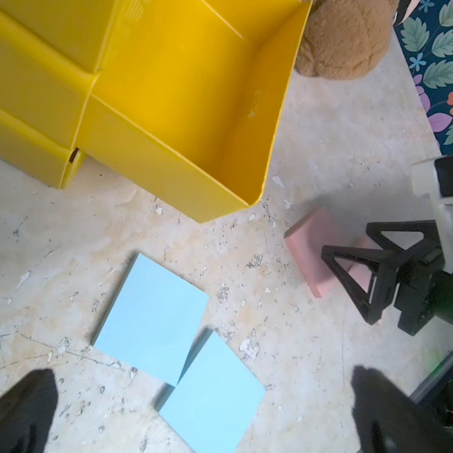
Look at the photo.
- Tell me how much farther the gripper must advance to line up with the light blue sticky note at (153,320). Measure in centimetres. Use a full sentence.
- Looking down the gripper's axis, the fingertips are behind the light blue sticky note at (153,320) by 13.3 centimeters.
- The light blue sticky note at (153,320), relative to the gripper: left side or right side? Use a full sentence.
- To grasp the light blue sticky note at (153,320), the jaws have to slide left.
